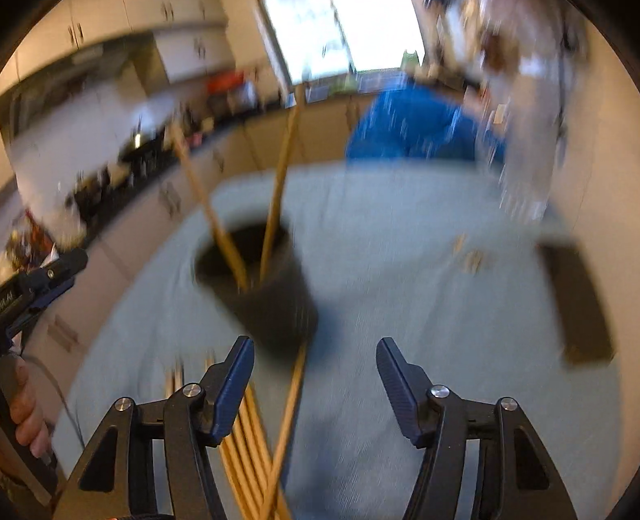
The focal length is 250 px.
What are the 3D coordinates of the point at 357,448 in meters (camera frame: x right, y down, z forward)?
(0.028, 0.132, 0.138)

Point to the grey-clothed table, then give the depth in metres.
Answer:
[421,304], 0.216 metres

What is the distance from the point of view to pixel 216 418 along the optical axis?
0.062 meters

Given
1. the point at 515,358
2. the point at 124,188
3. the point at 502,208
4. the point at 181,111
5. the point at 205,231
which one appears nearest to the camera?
the point at 515,358

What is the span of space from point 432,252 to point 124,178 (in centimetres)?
169.9

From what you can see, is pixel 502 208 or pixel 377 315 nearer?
pixel 377 315

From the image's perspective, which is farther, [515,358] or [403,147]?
[403,147]

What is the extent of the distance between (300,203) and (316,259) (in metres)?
0.144

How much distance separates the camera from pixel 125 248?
82.4 cm

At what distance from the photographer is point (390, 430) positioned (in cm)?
14.3

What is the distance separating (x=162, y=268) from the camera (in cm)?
37.4

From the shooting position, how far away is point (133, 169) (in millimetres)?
1034

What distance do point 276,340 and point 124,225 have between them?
3.346ft

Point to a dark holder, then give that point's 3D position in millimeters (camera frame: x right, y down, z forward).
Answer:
[274,308], at (-33, 35, 176)

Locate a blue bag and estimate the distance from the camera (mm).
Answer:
(416,124), 593 mm

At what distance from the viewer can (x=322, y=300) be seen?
0.248 metres

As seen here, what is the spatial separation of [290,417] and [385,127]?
0.684 meters

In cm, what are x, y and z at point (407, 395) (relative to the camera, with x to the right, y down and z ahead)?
(3.0, 4.6, 7.3)

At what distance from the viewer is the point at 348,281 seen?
25.8 cm

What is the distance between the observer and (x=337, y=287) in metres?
0.255
